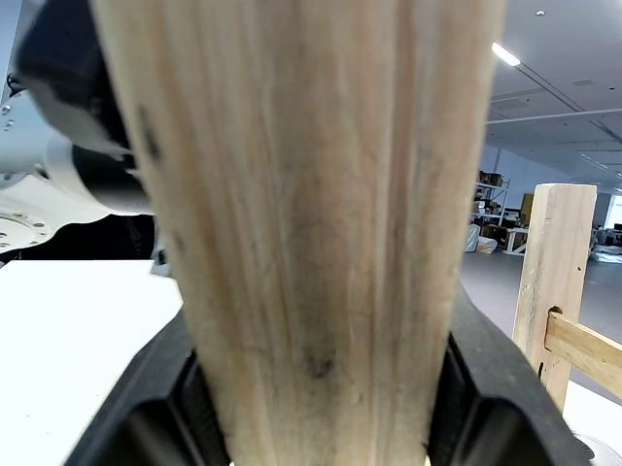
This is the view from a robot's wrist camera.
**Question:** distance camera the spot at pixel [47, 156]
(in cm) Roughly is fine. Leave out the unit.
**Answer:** 14

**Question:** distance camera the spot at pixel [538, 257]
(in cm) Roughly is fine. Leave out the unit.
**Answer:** 23

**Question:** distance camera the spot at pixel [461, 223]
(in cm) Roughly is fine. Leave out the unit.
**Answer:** 5

